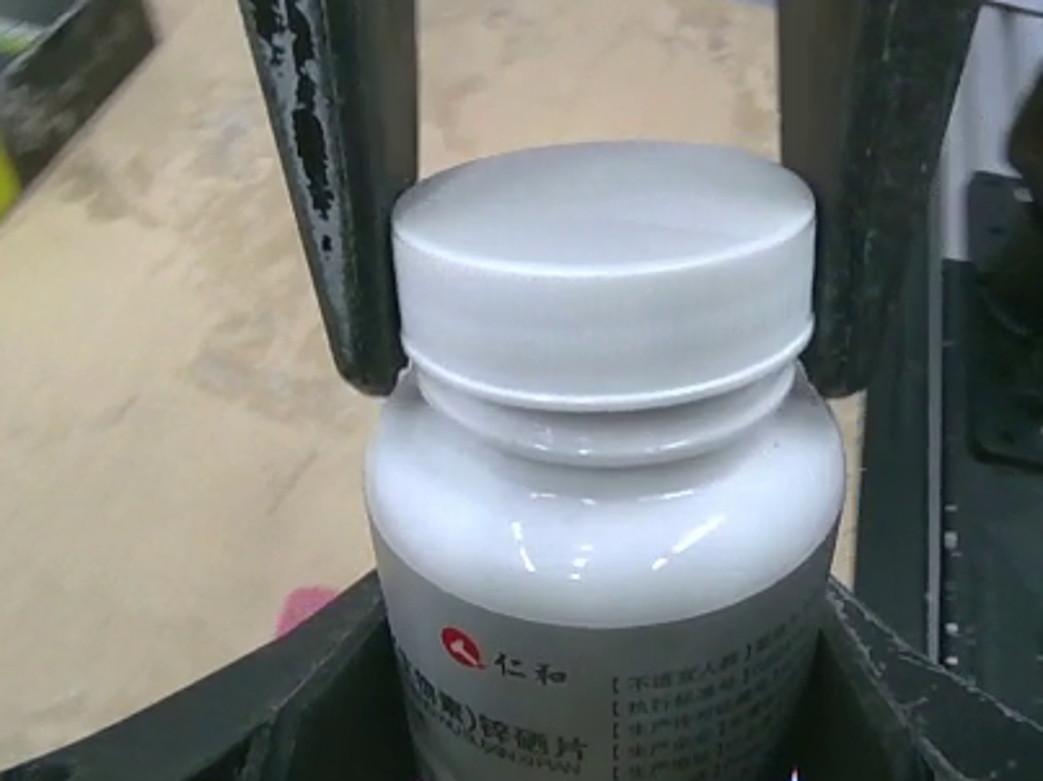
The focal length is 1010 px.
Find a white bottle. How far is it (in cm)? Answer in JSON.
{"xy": [606, 456], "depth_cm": 8.4}
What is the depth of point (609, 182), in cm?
9.1
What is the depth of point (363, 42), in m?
0.080
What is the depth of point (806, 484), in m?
0.096
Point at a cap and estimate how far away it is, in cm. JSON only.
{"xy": [578, 275], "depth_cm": 7.6}
